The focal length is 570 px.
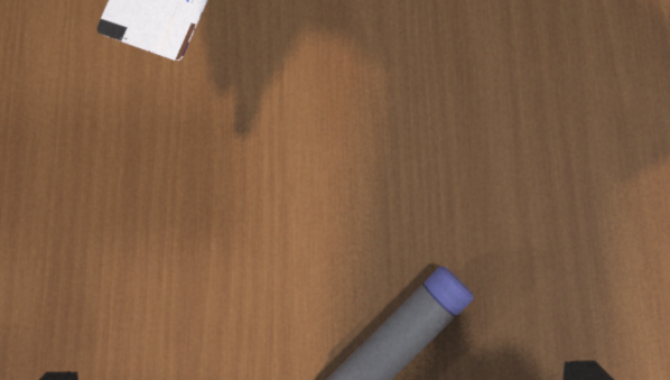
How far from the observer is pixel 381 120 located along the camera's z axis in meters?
0.222

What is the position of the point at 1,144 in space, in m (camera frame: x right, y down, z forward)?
(-0.167, -0.023, 0.283)

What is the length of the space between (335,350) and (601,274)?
0.315ft

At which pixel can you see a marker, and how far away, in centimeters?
(384, 353), 19.2 centimeters

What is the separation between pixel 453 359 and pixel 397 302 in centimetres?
2.7

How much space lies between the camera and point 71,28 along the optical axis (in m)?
0.281

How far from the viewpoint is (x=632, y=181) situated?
0.627ft

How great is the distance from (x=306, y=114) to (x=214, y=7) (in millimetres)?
71

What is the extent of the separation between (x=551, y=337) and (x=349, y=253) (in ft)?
0.248

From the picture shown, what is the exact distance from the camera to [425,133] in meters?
0.216

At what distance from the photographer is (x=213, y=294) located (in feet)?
0.764

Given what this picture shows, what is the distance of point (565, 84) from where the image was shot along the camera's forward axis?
0.664 ft

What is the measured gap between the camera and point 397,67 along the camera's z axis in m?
0.223

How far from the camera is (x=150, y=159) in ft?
0.831

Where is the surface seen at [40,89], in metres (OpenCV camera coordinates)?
(-0.147, -0.050, 0.281)
